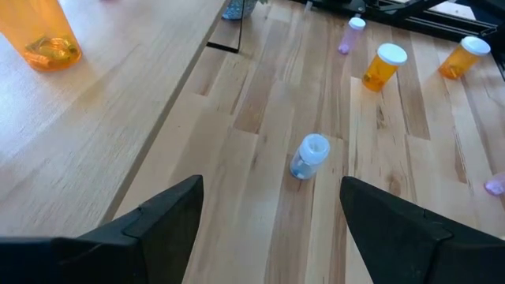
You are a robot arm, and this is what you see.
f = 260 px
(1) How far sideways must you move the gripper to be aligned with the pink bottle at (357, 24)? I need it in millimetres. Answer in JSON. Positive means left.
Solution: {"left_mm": -169}
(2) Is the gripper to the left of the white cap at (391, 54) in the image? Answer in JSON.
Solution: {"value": true}
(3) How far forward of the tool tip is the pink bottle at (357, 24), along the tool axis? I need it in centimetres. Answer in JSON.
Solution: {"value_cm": 39.6}
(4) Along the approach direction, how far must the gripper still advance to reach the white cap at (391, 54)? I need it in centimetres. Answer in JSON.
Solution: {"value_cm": 33.4}
